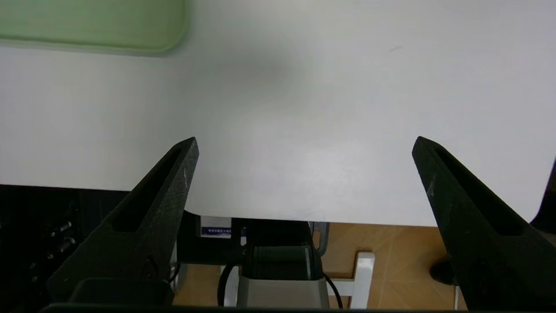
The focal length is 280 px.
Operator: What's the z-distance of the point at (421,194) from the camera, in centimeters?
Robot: 31.3 centimeters
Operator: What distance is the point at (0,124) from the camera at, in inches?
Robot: 11.2 inches
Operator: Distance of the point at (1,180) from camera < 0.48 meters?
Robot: yes
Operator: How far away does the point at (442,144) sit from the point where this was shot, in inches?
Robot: 11.8 inches
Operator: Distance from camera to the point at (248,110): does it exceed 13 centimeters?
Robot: yes
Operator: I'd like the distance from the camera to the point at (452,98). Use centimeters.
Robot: 29.0 centimeters
